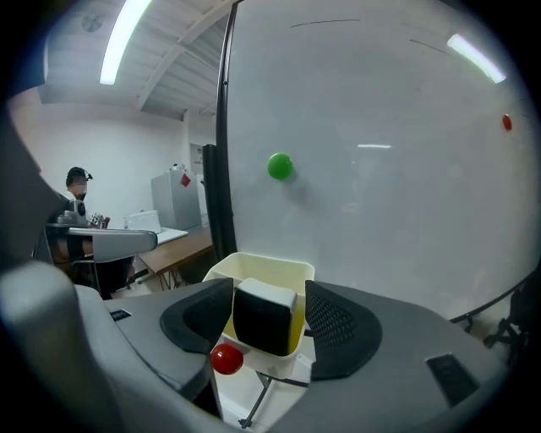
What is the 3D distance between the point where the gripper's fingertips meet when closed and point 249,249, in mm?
77

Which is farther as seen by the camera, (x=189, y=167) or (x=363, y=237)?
(x=189, y=167)

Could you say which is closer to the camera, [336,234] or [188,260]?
[336,234]

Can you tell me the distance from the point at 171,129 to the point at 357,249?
332.4 cm

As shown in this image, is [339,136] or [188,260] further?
[188,260]

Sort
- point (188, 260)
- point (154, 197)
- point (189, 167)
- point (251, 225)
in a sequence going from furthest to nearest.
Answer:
point (189, 167)
point (154, 197)
point (188, 260)
point (251, 225)

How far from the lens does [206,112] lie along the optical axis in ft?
7.369

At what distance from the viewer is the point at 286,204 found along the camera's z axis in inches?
5.83

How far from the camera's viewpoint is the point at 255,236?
0.172m

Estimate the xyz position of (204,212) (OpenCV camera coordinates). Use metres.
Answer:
(-1.467, -0.074, 2.653)

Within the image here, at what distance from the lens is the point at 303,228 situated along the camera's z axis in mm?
145

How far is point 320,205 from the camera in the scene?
5.26 inches

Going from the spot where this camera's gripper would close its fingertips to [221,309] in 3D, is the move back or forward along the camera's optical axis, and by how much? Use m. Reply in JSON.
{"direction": "back", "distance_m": 0.033}

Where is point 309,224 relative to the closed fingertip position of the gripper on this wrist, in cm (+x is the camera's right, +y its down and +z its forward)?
(5.2, -4.3, 3.5)

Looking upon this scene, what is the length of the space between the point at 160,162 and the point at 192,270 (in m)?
2.184

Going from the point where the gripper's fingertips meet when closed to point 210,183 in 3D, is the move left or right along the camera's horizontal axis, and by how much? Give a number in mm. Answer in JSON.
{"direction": "left", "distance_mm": 79}

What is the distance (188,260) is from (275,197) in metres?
0.845

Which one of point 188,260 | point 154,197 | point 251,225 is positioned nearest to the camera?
point 251,225

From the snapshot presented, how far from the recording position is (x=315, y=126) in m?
0.120

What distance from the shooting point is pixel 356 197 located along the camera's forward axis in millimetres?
118

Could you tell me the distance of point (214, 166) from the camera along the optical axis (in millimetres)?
169

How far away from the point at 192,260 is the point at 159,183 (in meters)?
1.745

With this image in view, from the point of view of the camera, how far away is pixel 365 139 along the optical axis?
0.338 feet

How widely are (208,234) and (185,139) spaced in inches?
90.49

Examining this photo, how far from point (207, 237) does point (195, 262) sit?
25.9 cm

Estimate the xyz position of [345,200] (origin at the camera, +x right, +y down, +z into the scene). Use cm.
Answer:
(7.9, -1.6, 12.3)

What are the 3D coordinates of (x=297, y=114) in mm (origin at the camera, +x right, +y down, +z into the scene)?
(32, -117, 124)
